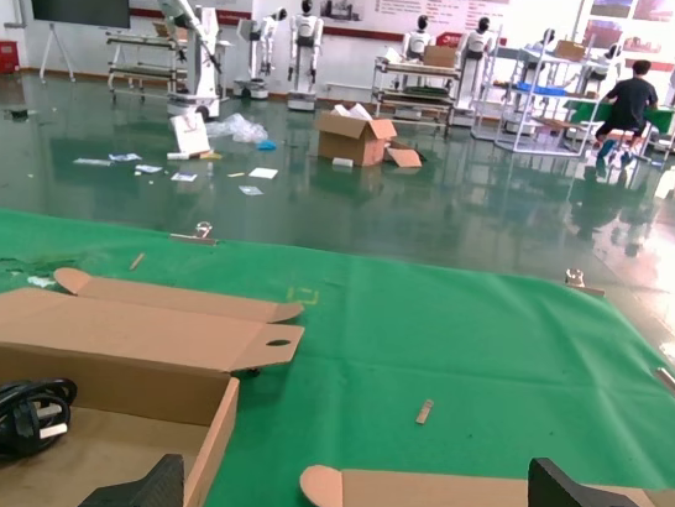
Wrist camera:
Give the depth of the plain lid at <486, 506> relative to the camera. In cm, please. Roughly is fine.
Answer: 35
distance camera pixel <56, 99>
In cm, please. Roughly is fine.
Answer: 520
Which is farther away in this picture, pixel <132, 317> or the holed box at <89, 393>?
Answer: pixel <132, 317>
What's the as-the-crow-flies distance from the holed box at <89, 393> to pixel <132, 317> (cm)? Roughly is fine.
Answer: 12
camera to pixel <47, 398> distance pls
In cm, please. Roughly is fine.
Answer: 36
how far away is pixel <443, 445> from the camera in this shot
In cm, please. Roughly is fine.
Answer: 41
